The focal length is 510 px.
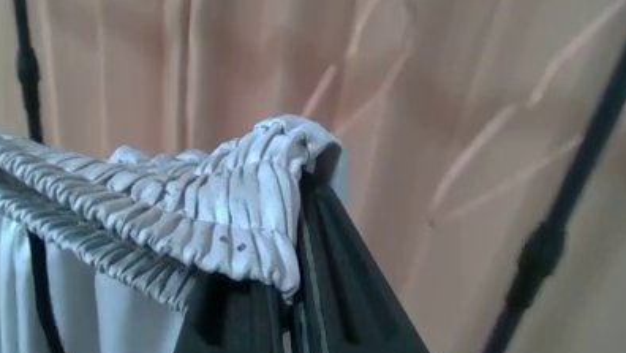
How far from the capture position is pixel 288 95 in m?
0.905

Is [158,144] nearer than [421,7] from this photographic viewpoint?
No

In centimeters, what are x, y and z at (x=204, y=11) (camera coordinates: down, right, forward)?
(-28.2, -18.7, 88.3)

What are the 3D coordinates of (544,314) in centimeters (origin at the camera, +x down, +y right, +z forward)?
(24.0, 39.7, 93.8)

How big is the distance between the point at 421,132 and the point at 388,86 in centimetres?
9.1

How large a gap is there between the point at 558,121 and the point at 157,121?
706mm

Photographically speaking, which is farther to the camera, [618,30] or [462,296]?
[462,296]

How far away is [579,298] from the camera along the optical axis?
91.0 centimetres

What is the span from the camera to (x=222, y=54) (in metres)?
0.911

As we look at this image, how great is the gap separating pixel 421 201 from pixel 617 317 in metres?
0.366

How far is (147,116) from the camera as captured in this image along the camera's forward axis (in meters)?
1.025

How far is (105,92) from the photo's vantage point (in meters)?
1.033

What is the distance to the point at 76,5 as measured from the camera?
0.967 m

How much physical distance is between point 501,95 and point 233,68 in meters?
0.436

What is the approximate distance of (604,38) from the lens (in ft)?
2.426

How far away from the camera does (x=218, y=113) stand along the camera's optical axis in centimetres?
96.4

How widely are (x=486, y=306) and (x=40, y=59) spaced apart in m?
1.015

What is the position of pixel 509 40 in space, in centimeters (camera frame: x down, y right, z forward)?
(-18.6, 26.8, 76.7)

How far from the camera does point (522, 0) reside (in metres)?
0.743

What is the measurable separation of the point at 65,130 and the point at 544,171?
37.83 inches
